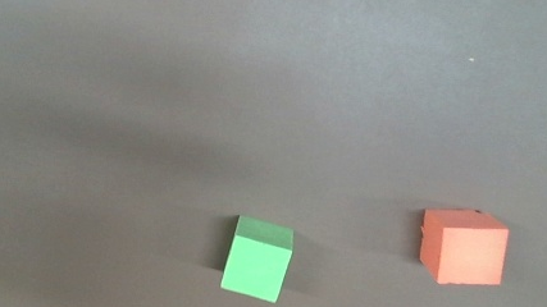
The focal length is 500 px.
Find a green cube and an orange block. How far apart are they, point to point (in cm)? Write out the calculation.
Green cube: at (260, 253), depth ≈ 48.9 cm
Orange block: at (465, 241), depth ≈ 47.4 cm
Offset in the image plane ≈ 19.7 cm
Depth offset = 48.9 - 47.4 = 1.5 cm
Total distance = sqrt(offset in the image plane^2 + depth offset^2) = sqrt(19.7^2 + 1.5^2) = 19.8 cm
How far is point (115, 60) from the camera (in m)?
0.504
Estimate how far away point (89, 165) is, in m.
0.535
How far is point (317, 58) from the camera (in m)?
0.493
